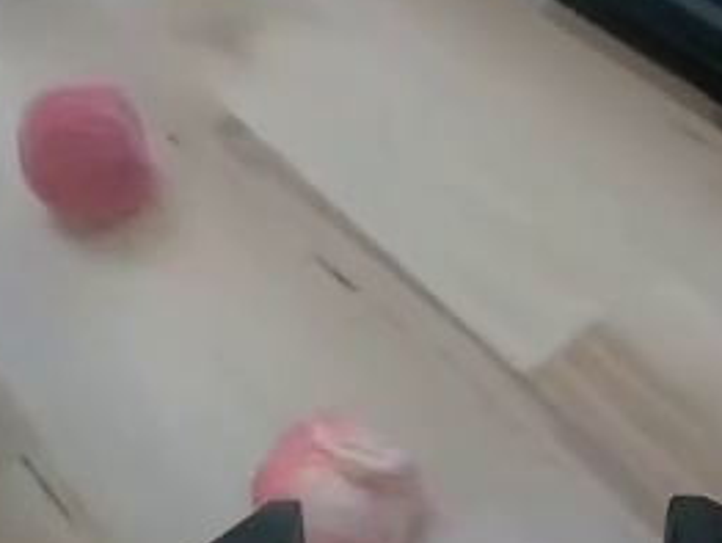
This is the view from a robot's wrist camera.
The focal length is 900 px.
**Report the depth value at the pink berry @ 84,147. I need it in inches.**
8.4 in.

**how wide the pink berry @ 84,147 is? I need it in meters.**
0.030 m.

